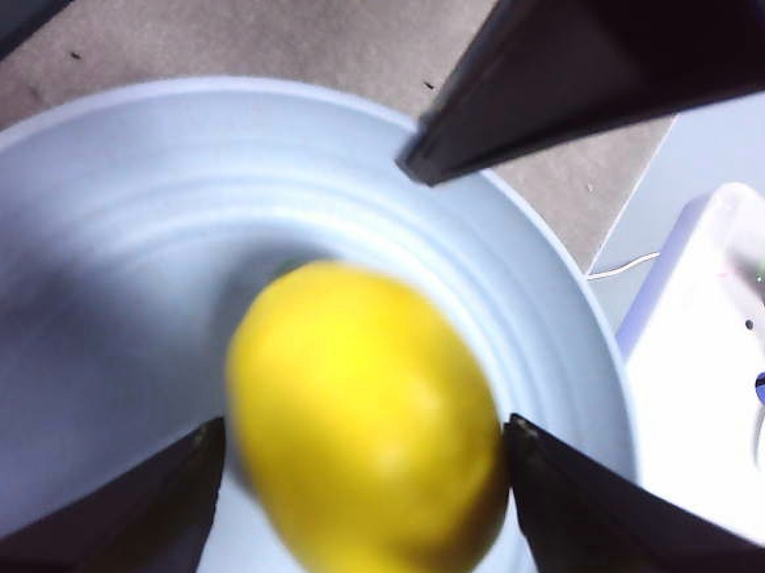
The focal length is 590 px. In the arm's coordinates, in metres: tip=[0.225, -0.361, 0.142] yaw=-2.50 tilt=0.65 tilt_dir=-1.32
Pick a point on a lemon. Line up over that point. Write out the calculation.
Lemon: at (365, 432)
Going straight down, the gripper lands at: (366, 435)
Gap right in the picture ≈ -0.005 m
Gap up in the picture ≈ 0.000 m
Picture right, in the arm's axes = (cos(yaw), sin(yaw)) = (cos(-2.50), sin(-2.50)) = (-0.801, -0.598)
Picture up, in the arm's axes = (-sin(yaw), cos(yaw)) = (0.598, -0.801)
Move = gap right × picture right + gap up × picture up = -0.005 × (-0.801, -0.598) + 0.000 × (0.598, -0.801) = (0.004, 0.003) m
New position = tip + move = (0.225, -0.361) + (0.004, 0.003) = (0.229, -0.358) m
Length of the move = √(0.004² + 0.003²) = 0.005 m
Lined up to begin with (within 0.02 m)? 0.005 < 0.02, so yes
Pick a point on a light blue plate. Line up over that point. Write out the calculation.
Light blue plate: at (70, 264)
Going straight down, the gripper lands at: (366, 435)
Gap right in the picture ≈ -0.078 m
Gap up in the picture ≈ 0.057 m
Picture right, in the arm's axes = (cos(yaw), sin(yaw)) = (cos(-2.50), sin(-2.50)) = (-0.801, -0.598)
Picture up, in the arm's axes = (-sin(yaw), cos(yaw)) = (0.598, -0.801)
Move = gap right × picture right + gap up × picture up = -0.078 × (-0.801, -0.598) + 0.057 × (0.598, -0.801) = (0.097, 0.001) m
New position = tip + move = (0.225, -0.361) + (0.097, 0.001) = (0.322, -0.360) m
Length of the move = √(0.097² + 0.001²) = 0.097 m
Lined up to begin with (within 0.02 m)? 0.097 ≥ 0.02, so no
